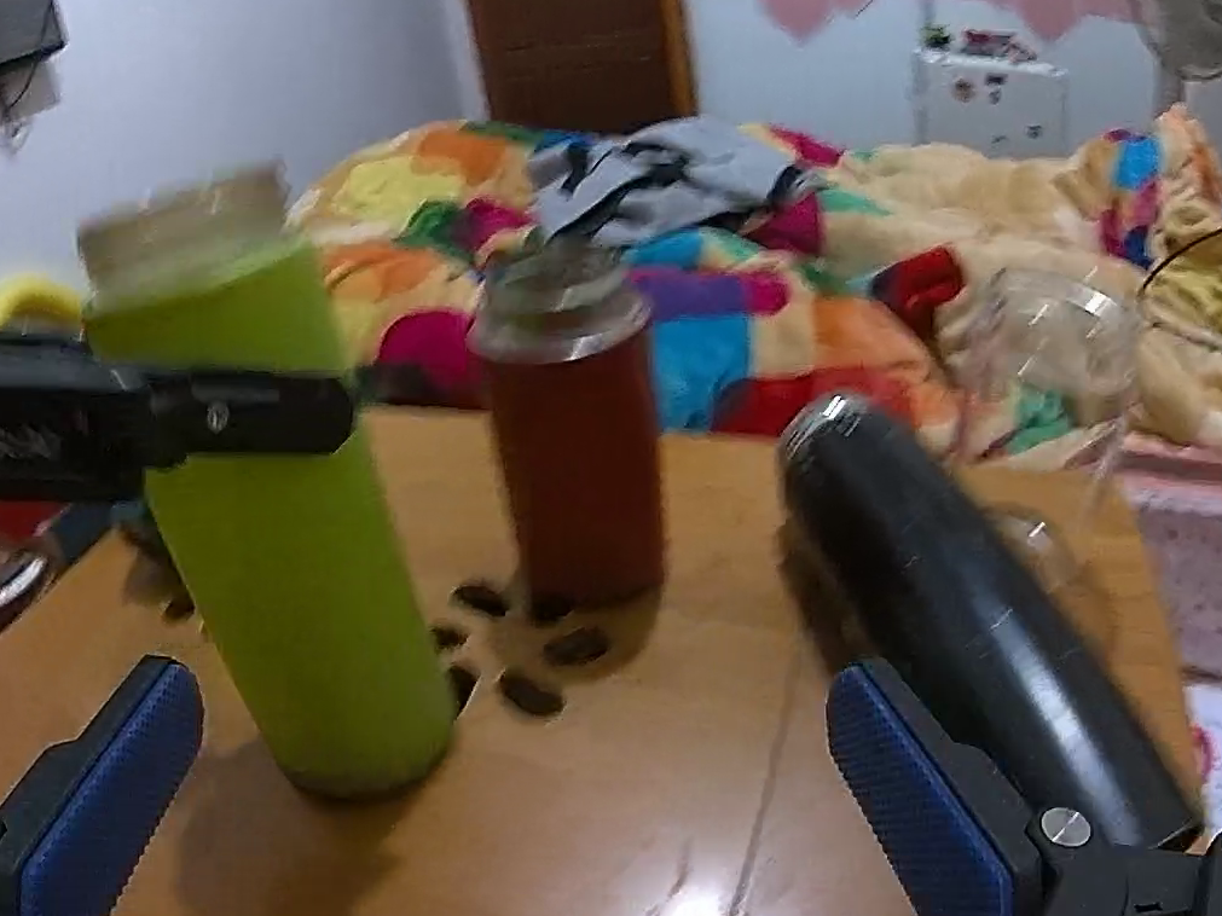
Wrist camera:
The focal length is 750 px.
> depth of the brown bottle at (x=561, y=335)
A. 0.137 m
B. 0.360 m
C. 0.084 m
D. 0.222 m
D
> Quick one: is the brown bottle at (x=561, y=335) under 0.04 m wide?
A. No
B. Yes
A
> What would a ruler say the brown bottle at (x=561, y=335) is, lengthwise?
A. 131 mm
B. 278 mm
A
